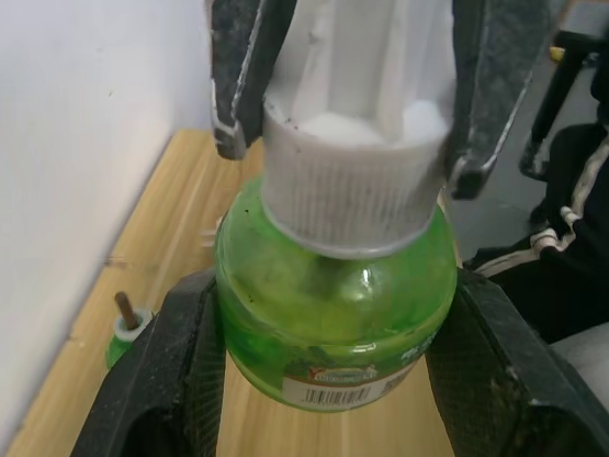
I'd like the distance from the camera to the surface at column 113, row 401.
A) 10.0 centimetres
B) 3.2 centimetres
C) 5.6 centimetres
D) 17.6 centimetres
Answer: C) 5.6 centimetres
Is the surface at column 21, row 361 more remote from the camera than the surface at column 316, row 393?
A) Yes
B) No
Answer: A) Yes
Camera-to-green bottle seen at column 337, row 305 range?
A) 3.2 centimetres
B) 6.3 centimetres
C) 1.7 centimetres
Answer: B) 6.3 centimetres
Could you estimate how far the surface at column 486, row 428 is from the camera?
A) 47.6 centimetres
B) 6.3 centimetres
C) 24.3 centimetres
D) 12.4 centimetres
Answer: B) 6.3 centimetres
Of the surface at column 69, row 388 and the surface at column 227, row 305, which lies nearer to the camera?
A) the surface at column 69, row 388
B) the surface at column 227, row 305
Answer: B) the surface at column 227, row 305
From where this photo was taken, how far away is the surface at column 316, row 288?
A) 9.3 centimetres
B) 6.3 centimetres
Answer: B) 6.3 centimetres
